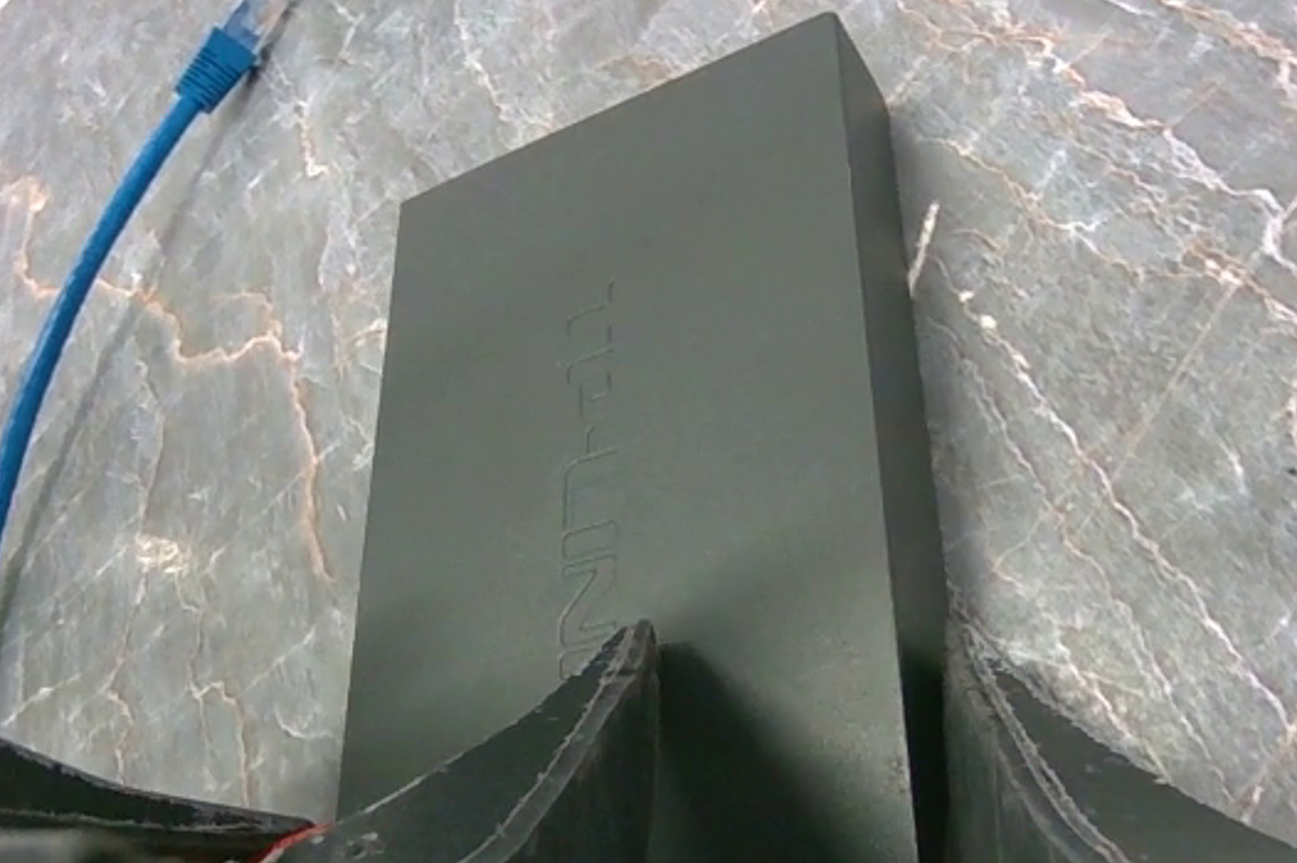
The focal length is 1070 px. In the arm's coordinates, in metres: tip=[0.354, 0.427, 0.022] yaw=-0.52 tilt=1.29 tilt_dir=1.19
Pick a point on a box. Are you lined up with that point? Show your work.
Box: pixel (630, 425)
Where the gripper would land if lowered vertically: (797, 648)
Error right in the image ≈ -0.026 m
Error up in the image ≈ 0.038 m
Image right, in the arm's axes = (cos(yaw), sin(yaw)) = (cos(-0.52), sin(-0.52)) = (0.868, -0.497)
Image up, in the arm's axes = (-sin(yaw), cos(yaw)) = (0.497, 0.868)
Move = error right × image right + error up × image up = -0.026 × (0.868, -0.497) + 0.038 × (0.497, 0.868) = (-0.004, 0.046) m
Goal = tip + move = (0.354, 0.427) + (-0.004, 0.046) = (0.350, 0.473) m
Length of the move = √((-0.004)² + 0.046²) = 0.046 m
Lined up (within 0.02 m)? 0.046 ≥ 0.02, so no
